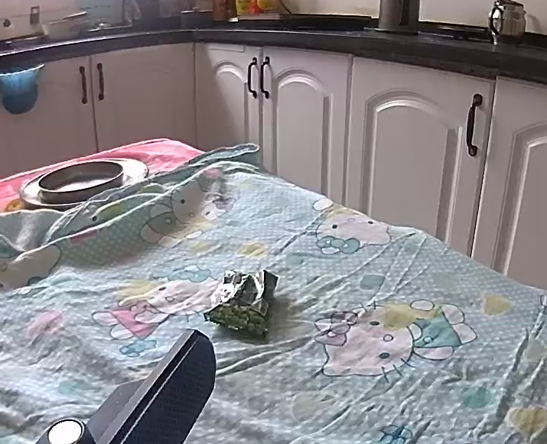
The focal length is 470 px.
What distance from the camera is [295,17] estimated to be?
1.374 m

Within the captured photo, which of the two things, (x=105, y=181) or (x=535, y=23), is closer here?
(x=105, y=181)

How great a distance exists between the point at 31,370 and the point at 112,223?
0.661 feet

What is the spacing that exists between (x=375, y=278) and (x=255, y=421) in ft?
0.659

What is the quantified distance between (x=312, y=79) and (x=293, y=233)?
33.02 inches

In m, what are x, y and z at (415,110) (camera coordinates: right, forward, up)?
(0.310, 0.992, 0.250)

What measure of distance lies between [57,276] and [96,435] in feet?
1.254

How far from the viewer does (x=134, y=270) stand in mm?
450

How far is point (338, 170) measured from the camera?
1.259 m

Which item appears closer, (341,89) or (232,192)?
(232,192)

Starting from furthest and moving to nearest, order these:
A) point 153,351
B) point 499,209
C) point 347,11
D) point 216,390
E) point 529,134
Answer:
point 347,11 > point 499,209 > point 529,134 > point 153,351 > point 216,390

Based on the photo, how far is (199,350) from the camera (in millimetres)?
106

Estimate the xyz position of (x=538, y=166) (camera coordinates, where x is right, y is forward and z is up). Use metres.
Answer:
(0.496, 0.785, 0.105)

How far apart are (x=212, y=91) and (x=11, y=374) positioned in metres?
1.504

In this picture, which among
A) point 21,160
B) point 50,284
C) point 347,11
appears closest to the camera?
point 50,284

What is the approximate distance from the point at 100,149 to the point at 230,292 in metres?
1.411

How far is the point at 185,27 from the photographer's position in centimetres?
189.1

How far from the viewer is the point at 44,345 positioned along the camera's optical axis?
34.0cm

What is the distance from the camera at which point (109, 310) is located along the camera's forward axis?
15.22 inches

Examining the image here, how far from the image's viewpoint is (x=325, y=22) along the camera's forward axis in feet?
4.585

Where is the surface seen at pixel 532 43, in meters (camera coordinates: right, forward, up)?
(0.750, 1.182, 0.544)

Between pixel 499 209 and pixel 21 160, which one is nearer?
pixel 499 209

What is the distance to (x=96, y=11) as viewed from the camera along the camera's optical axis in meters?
1.898
